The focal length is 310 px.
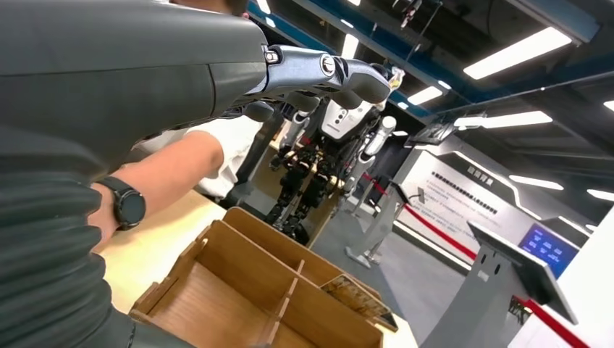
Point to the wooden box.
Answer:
(253, 290)

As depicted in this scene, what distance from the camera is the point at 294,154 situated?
7.081 ft
